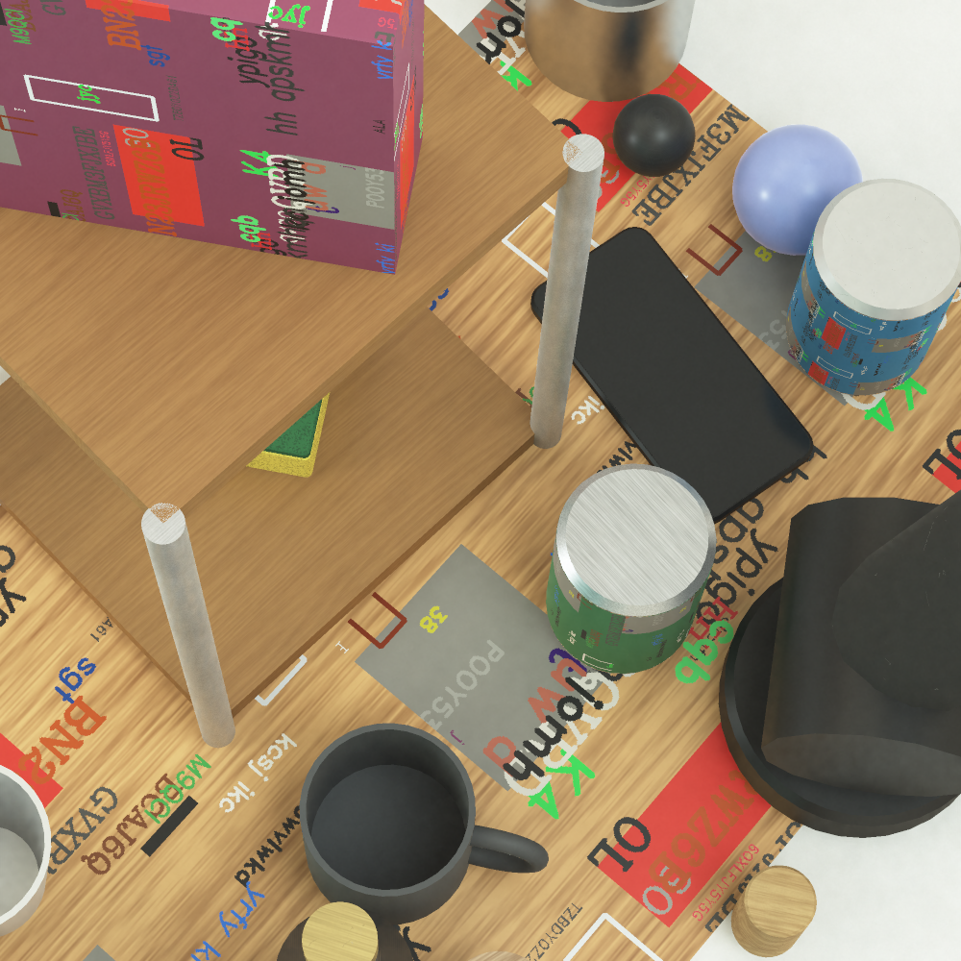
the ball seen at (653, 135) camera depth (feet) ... 4.7
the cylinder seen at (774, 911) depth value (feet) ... 4.3
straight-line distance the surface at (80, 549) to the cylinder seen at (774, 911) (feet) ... 1.3
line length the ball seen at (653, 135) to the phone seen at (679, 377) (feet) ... 0.4
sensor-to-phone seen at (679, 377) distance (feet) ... 4.7
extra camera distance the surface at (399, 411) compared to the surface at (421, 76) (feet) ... 1.2
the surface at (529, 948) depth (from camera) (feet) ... 4.4
